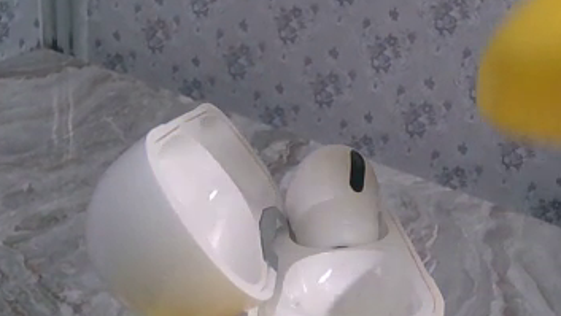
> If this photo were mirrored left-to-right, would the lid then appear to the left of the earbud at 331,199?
no
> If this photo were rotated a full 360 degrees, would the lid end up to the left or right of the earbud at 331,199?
left
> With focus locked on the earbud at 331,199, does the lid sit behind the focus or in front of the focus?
in front of the focus
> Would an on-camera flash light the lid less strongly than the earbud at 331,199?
no
